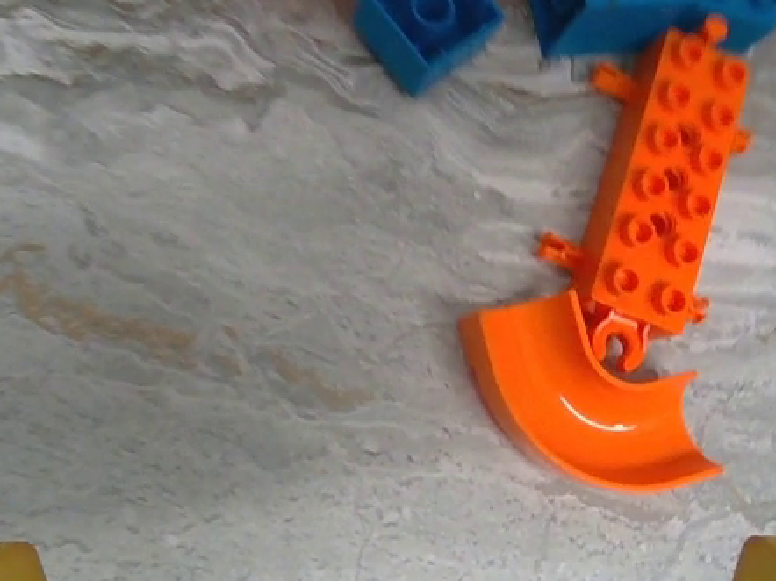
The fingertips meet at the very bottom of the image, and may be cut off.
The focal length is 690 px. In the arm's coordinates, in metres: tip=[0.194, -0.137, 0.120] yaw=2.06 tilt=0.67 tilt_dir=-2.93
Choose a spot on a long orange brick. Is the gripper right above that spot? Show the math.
Long orange brick: at (666, 179)
Where the gripper would land: (306, 513)
Error right in the picture: about 0.105 m
Error up in the picture: about 0.098 m
Picture right, in the arm's axes = (cos(yaw), sin(yaw)) = (cos(2.06), sin(2.06)) = (-0.470, 0.883)
Picture up, in the arm's axes = (-sin(yaw), cos(yaw)) = (-0.883, -0.470)
Move = error right * picture right + error up * picture up = 0.105 * (-0.470, 0.883) + 0.098 * (-0.883, -0.470) = (-0.136, 0.047) m
New position = tip + move = (0.194, -0.137) + (-0.136, 0.047) = (0.058, -0.090) m
Distance to move = sqrt((-0.136)^2 + 0.047^2) = 0.144 m
Lined up (within 0.02 m)? 0.144 >= 0.02, so no
